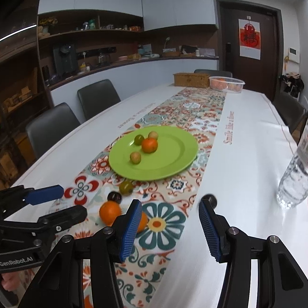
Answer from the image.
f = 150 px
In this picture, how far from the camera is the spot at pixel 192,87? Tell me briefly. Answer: Roughly 95.6 cm.
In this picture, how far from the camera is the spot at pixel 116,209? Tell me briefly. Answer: Roughly 21.6 cm.
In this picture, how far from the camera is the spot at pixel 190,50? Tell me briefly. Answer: Roughly 168.9 cm.
